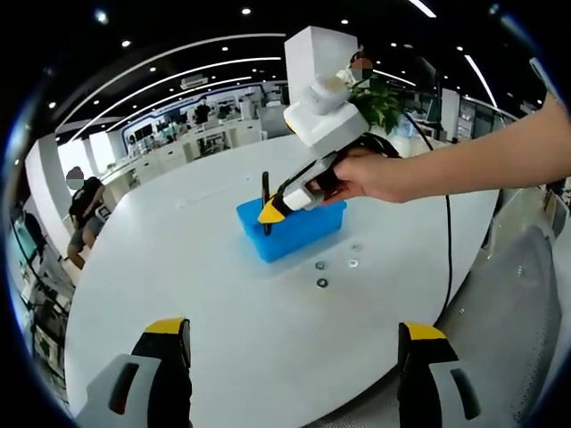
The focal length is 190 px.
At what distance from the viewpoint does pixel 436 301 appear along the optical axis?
201 millimetres

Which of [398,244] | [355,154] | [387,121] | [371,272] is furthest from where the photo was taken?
[387,121]

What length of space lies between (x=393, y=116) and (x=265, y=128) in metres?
2.03

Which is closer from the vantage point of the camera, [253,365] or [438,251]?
[253,365]

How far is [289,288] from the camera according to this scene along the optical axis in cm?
25.8

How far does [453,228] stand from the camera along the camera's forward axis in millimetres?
312

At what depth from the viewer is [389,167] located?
162 millimetres

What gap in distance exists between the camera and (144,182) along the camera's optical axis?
1902 mm

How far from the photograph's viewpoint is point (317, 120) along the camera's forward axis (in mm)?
155

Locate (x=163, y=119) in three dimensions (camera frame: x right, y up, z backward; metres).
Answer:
(-3.569, 3.008, -3.476)

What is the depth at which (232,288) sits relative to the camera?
0.26m

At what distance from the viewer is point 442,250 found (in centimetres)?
27.3

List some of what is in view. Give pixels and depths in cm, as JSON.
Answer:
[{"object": "tweezers", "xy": [264, 201], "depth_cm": 25.6}]

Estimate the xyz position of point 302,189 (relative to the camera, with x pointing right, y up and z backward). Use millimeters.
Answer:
(8, 43, -196)

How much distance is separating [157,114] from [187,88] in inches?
46.18

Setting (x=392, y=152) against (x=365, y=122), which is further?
(x=392, y=152)

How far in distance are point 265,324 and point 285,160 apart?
1.972 ft

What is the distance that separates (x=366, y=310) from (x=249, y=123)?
2.66 metres
